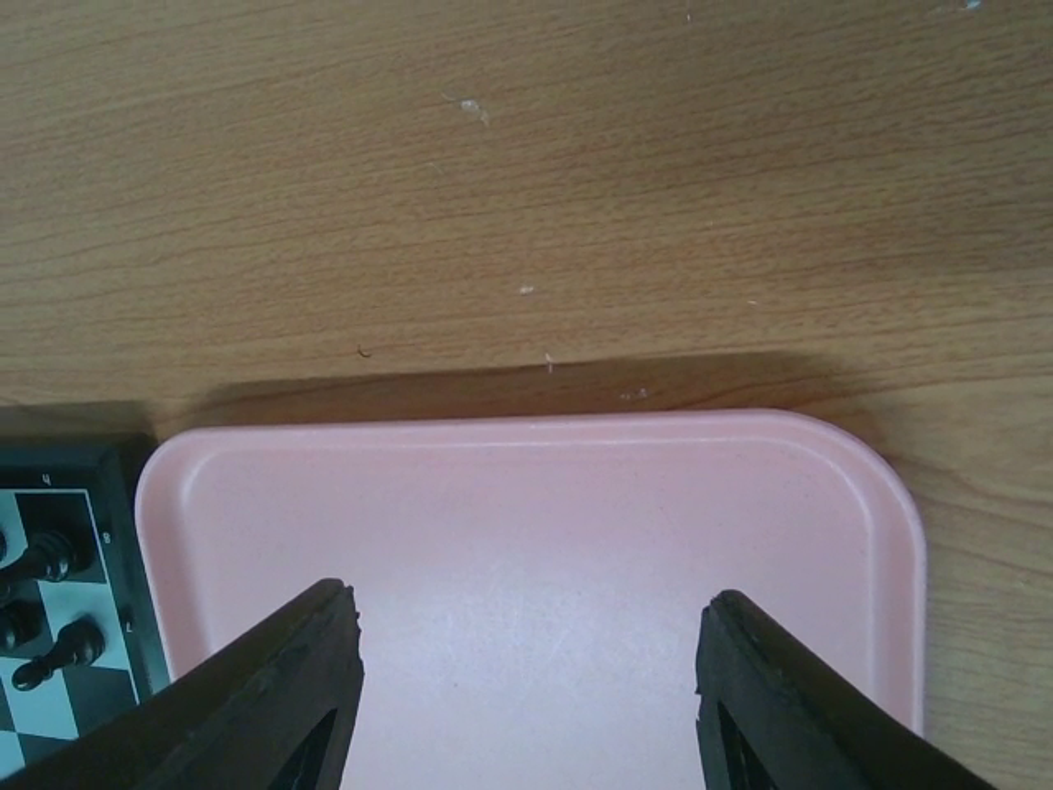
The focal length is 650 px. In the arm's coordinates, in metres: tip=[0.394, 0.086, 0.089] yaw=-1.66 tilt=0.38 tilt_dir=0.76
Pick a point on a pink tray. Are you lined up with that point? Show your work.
Pink tray: at (535, 563)
Going straight down, the gripper lands at: (620, 468)
Error right in the picture: about -0.022 m
Error up in the picture: about -0.030 m
Picture right, in the arm's axes = (cos(yaw), sin(yaw)) = (cos(-1.66), sin(-1.66)) = (-0.089, -0.996)
Picture up, in the arm's axes = (-sin(yaw), cos(yaw)) = (0.996, -0.089)
Move = error right * picture right + error up * picture up = -0.022 * (-0.089, -0.996) + (-0.030) * (0.996, -0.089) = (-0.028, 0.025) m
Goal = tip + move = (0.394, 0.086) + (-0.028, 0.025) = (0.366, 0.111) m
Distance to move = sqrt((-0.028)^2 + 0.025^2) = 0.038 m
Lined up (within 0.02 m)? 0.038 >= 0.02, so no
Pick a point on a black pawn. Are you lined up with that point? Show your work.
Black pawn: at (78, 642)
Going straight down, the gripper lands at: (620, 468)
Error right in the picture: about -0.174 m
Error up in the picture: about -0.072 m
Picture right, in the arm's axes = (cos(yaw), sin(yaw)) = (cos(-1.66), sin(-1.66)) = (-0.089, -0.996)
Picture up, in the arm's axes = (-sin(yaw), cos(yaw)) = (0.996, -0.089)
Move = error right * picture right + error up * picture up = -0.174 * (-0.089, -0.996) + (-0.072) * (0.996, -0.089) = (-0.056, 0.180) m
Goal = tip + move = (0.394, 0.086) + (-0.056, 0.180) = (0.338, 0.266) m
Distance to move = sqrt((-0.056)^2 + 0.180^2) = 0.189 m
Lined up (within 0.02 m)? 0.189 >= 0.02, so no
